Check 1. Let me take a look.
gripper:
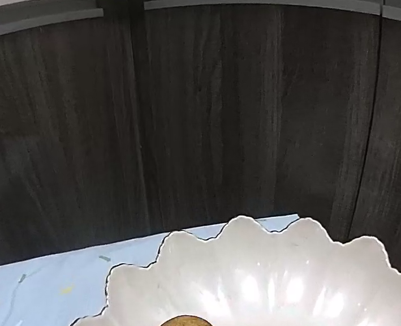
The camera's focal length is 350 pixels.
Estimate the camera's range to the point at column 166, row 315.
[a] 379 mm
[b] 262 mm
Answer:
[b] 262 mm
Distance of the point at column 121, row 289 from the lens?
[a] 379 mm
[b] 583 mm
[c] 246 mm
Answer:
[c] 246 mm
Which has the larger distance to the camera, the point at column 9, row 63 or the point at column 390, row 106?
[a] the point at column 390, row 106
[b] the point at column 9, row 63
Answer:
[b] the point at column 9, row 63
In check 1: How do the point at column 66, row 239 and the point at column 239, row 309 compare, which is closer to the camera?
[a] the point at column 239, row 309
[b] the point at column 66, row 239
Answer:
[a] the point at column 239, row 309
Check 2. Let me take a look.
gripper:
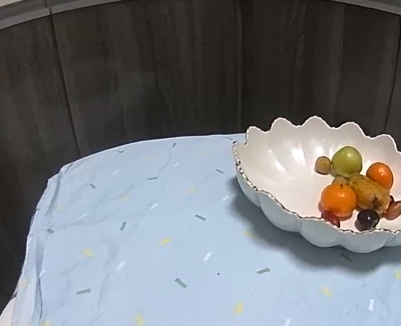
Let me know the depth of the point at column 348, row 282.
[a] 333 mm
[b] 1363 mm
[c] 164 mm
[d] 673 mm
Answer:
[a] 333 mm
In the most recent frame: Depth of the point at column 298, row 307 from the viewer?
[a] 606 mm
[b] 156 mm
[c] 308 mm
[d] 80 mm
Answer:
[c] 308 mm
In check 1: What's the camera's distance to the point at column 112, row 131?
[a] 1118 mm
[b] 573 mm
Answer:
[b] 573 mm
